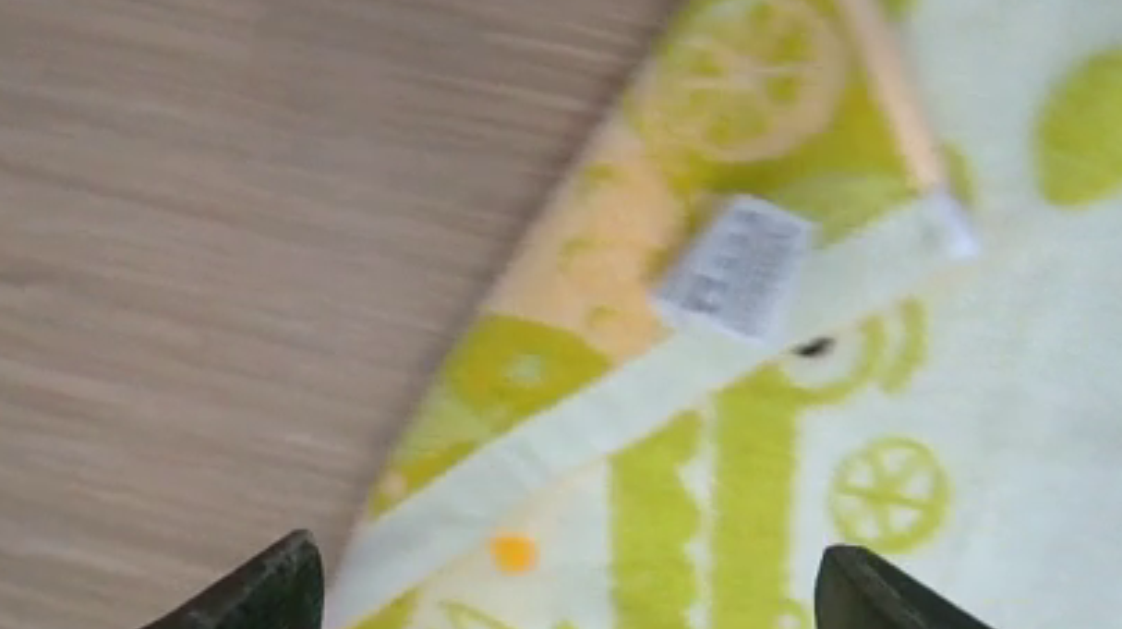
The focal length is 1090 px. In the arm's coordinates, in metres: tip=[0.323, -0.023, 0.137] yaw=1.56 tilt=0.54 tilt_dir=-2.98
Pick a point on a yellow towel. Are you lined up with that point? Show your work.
Yellow towel: at (1120, 428)
Where the gripper would land: (636, 329)
Gap right in the picture: about 0.118 m
Gap up in the picture: about -0.022 m
Picture right, in the arm's axes = (cos(yaw), sin(yaw)) = (cos(1.56), sin(1.56)) = (0.011, 1.000)
Picture up, in the arm's axes = (-sin(yaw), cos(yaw)) = (-1.000, 0.011)
Move = gap right * picture right + gap up * picture up = 0.118 * (0.011, 1.000) + (-0.022) * (-1.000, 0.011) = (0.023, 0.118) m
Target = tip + move = (0.323, -0.023) + (0.023, 0.118) = (0.346, 0.095) m
Length of the move = sqrt(0.023^2 + 0.118^2) = 0.120 m
Lined up (within 0.02 m)? 0.120 >= 0.02, so no
